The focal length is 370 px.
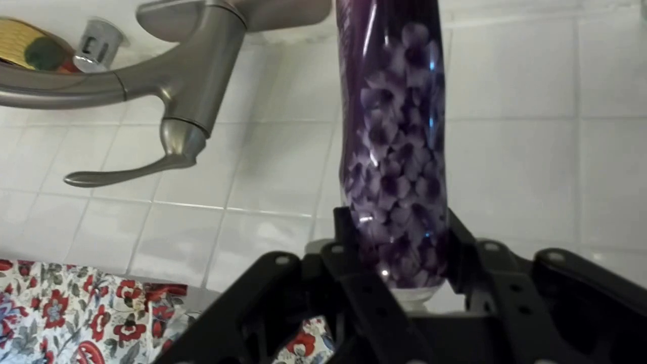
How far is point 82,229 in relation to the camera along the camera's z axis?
18.91 inches

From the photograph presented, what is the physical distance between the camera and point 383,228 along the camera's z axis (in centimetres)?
14.4

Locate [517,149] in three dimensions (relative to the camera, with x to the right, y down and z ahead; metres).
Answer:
(0.163, -0.030, 0.317)

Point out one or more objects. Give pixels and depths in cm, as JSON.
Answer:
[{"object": "white tiled wall", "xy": [511, 177], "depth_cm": 31.3}]

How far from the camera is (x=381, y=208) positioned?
14.4cm

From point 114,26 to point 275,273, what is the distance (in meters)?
0.528

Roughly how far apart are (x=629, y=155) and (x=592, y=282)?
247 millimetres

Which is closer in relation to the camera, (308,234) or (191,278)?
(308,234)

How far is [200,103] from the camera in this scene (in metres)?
0.372

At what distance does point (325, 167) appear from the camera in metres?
0.381

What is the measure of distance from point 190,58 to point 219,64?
0.029m

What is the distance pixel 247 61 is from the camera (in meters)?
0.463

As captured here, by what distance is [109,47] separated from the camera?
489 millimetres

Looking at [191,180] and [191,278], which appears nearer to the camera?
[191,278]

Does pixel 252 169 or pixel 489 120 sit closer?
pixel 489 120

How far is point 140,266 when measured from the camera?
16.82 inches

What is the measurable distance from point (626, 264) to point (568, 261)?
0.209 meters

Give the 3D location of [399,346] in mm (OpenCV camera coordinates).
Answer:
(15, 33, 75)
